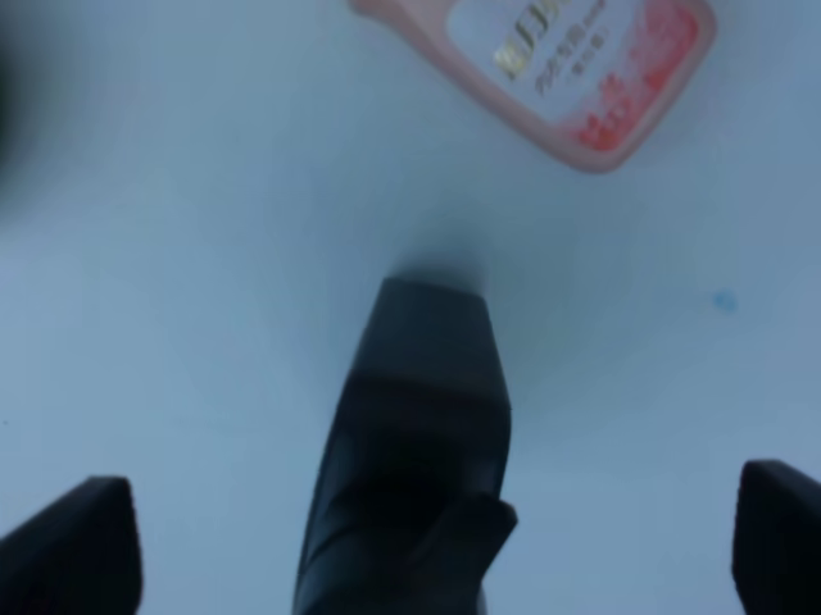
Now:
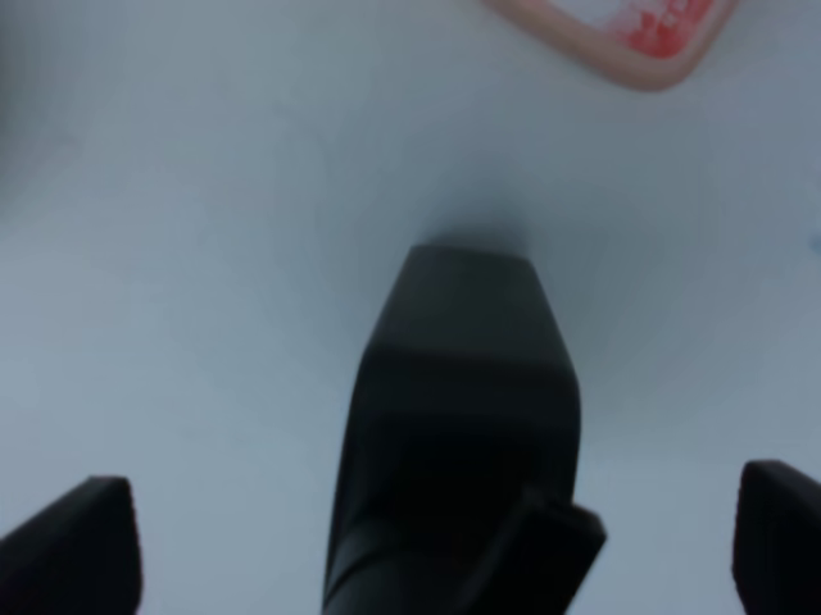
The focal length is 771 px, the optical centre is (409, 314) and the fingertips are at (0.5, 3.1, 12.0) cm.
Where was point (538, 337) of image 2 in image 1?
[483, 370]
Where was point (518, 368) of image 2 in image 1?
[466, 395]
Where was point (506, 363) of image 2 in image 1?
[456, 390]
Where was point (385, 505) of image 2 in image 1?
[356, 494]
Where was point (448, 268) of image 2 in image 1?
[416, 302]
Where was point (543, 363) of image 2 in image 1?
[486, 392]
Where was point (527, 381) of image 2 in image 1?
[472, 405]
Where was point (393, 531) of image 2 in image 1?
[360, 513]
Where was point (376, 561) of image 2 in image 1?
[347, 535]
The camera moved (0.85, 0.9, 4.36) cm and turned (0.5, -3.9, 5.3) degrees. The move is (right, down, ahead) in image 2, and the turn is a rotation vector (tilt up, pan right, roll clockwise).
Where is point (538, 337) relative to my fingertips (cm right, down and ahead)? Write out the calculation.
In image 1: (483, 370)
Lens distortion: small
Without the rotation = (483, 370) rotated by (-0.5, 3.9, -5.3) degrees = (542, 368)
Shift in y = 368 - 337 = 31 px
Pixels from centre = 368 - 314 = 54 px
Depth = (focal length * move down - pixels from centre * move ahead) / shift = (771 * 0.9 - 54 * 4.36) / 31 = (693.9 - 235.44) / 31 = 458.46 / 31 = 14.8 cm
Right of the camera = (x - centre x) * depth / focal length = (538 - 409) * 14.8 / 771 = 2.5 cm
Down from the camera = (y - centre y) * depth / focal length = (337 - 314) * 14.8 / 771 = 0.4 cm
Offset = (right, down, depth) - fingertips = (2.5, 0.4, 14.8) - (0.5, 3.1, 12.0) = (2.0, -2.7, 2.8) cm
Between the fingers? no
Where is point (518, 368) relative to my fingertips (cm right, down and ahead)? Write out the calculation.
In image 1: (466, 395)
Lens distortion: small
Without the rotation = (466, 395) rotated by (-0.5, 3.9, -5.3) degrees = (527, 394)
Shift in y = 394 - 368 = 26 px
Pixels from centre = 394 - 314 = 80 px
Depth = (focal length * move down - pixels from centre * move ahead) / shift = (771 * 0.9 - 80 * 4.36) / 26 = (693.9 - 348.8) / 26 = 345.1 / 26 = 13.3 cm
Right of the camera = (x - centre x) * depth / focal length = (518 - 409) * 13.3 / 771 = 1.9 cm
Down from the camera = (y - centre y) * depth / focal length = (368 - 314) * 13.3 / 771 = 0.9 cm
Offset = (right, down, depth) - fingertips = (1.9, 0.9, 13.3) - (0.5, 3.1, 12.0) = (1.4, -2.2, 1.3) cm
Between the fingers? no
